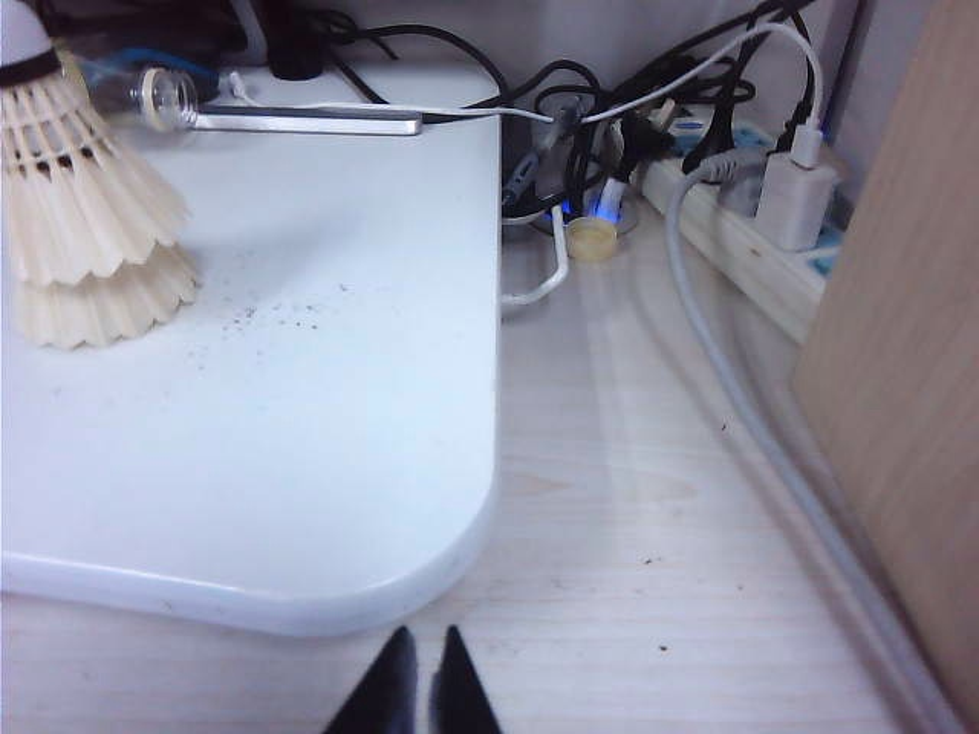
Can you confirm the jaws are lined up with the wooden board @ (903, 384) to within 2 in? no
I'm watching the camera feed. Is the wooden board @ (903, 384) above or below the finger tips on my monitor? above
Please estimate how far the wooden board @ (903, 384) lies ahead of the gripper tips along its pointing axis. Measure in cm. around 13.7 cm
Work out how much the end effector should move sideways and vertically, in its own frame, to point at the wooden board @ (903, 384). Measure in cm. right by 14.2 cm / down by 4.7 cm
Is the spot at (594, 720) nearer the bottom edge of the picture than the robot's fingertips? yes
